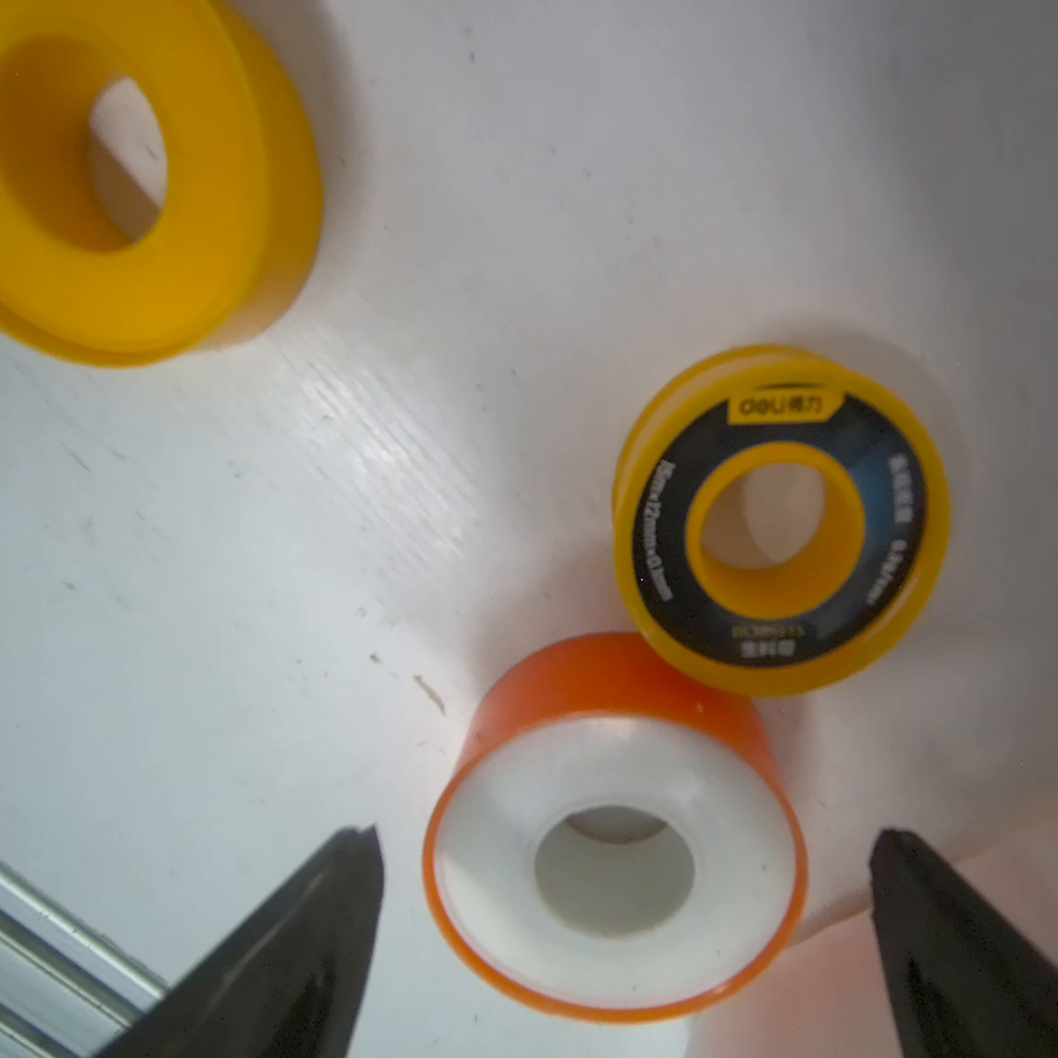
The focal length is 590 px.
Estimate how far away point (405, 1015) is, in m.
0.162
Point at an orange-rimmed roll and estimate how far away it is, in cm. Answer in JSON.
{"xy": [622, 747], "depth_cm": 10.1}
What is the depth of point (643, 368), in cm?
10.7
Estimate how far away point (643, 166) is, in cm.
9.7
